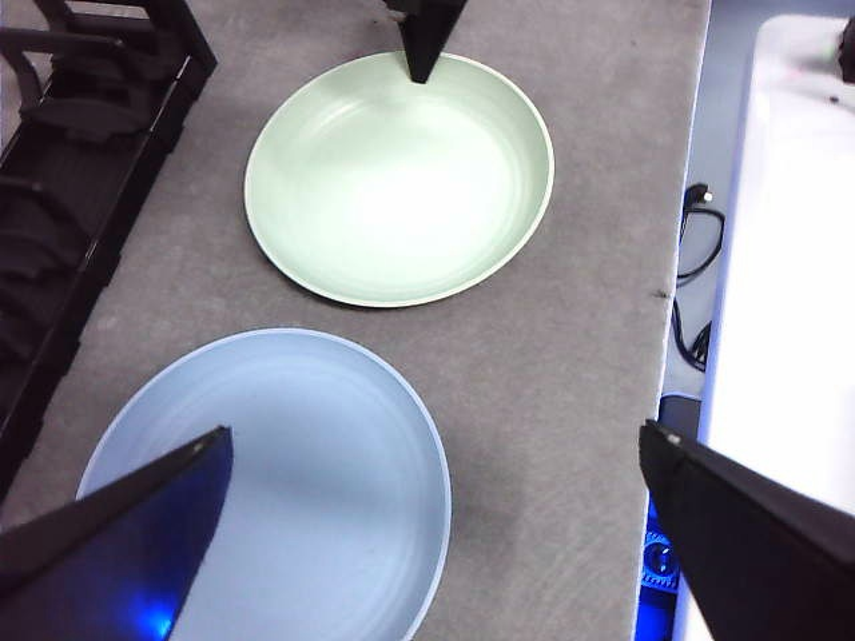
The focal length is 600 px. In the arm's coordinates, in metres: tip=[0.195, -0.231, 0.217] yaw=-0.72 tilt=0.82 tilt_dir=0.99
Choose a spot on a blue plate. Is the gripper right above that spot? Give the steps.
Blue plate: pixel (327, 548)
Spot straight below the gripper: (497, 545)
Error right in the picture ≈ -0.089 m
Error up in the picture ≈ 0.000 m
Picture right, in the arm's axes = (cos(yaw), sin(yaw)) = (cos(-0.72), sin(-0.72)) = (0.752, -0.659)
Picture up, in the arm's axes = (-sin(yaw), cos(yaw)) = (0.659, 0.752)
Move = error right × picture right + error up × picture up = -0.089 × (0.752, -0.659) + 0.000 × (0.659, 0.752) = (-0.067, 0.059) m
Target = tip + move = (0.195, -0.231) + (-0.067, 0.059) = (0.128, -0.172) m
Length of the move = √((-0.067)² + 0.059²) = 0.089 m
Lined up (within 0.02 m)? 0.089 ≥ 0.02, so no
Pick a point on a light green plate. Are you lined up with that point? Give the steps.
Light green plate: pixel (396, 190)
Spot straight below the gripper: (497, 545)
Error right in the picture ≈ -0.059 m
Error up in the picture ≈ 0.229 m
Picture right, in the arm's axes = (cos(yaw), sin(yaw)) = (cos(-0.72), sin(-0.72)) = (0.752, -0.659)
Picture up, in the arm's axes = (-sin(yaw), cos(yaw)) = (0.659, 0.752)
Move = error right × picture right + error up × picture up = -0.059 × (0.752, -0.659) + 0.229 × (0.659, 0.752) = (0.107, 0.211) m
Target = tip + move = (0.195, -0.231) + (0.107, 0.211) = (0.302, -0.020) m
Length of the move = √(0.107² + 0.211²) = 0.237 m
Lined up (within 0.02 m)? 0.237 ≥ 0.02, so no
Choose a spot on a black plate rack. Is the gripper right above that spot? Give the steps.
Black plate rack: pixel (102, 123)
Spot straight below the gripper: (497, 545)
Error right in the picture ≈ -0.268 m
Error up in the picture ≈ 0.287 m
Picture right, in the arm's axes = (cos(yaw), sin(yaw)) = (cos(-0.72), sin(-0.72)) = (0.752, -0.659)
Picture up, in the arm's axes = (-sin(yaw), cos(yaw)) = (0.659, 0.752)
Move = error right × picture right + error up × picture up = -0.268 × (0.752, -0.659) + 0.287 × (0.659, 0.752) = (-0.012, 0.392) m
Target = tip + move = (0.195, -0.231) + (-0.012, 0.392) = (0.183, 0.161) m
Length of the move = √((-0.012)² + 0.392²) = 0.392 m
Lined up (within 0.02 m)? 0.392 ≥ 0.02, so no
